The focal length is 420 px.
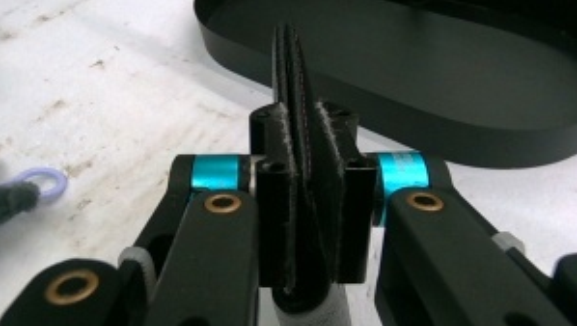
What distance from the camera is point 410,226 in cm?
7.1

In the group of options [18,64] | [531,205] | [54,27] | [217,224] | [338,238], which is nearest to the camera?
[217,224]

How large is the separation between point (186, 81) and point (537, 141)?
22.2cm

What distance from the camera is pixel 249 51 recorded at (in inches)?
10.69

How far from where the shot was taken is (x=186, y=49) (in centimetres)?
33.0

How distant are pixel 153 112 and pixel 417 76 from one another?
7.05 inches

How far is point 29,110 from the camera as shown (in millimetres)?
300

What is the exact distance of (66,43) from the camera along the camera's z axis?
357mm

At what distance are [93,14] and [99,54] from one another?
76 mm

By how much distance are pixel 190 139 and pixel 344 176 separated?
0.19 m

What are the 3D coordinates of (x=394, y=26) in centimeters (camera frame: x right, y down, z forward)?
(7.9, -10.3, 31.9)

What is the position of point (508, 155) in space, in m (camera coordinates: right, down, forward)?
(0.110, -0.004, 0.217)

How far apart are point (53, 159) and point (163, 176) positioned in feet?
0.27

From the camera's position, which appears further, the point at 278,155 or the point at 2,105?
the point at 2,105

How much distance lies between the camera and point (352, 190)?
87 mm

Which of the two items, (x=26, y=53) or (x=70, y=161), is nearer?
(x=70, y=161)

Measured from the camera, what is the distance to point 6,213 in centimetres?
20.0

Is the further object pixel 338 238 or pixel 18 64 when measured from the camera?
pixel 18 64

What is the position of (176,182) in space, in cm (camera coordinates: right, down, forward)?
(-2.5, 0.4, 9.2)

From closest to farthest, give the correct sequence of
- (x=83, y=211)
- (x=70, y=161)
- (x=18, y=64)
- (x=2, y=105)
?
1. (x=83, y=211)
2. (x=70, y=161)
3. (x=2, y=105)
4. (x=18, y=64)

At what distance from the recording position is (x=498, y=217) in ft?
0.68

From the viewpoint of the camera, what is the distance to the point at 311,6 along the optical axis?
350 mm

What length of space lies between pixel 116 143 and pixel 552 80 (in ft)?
0.91
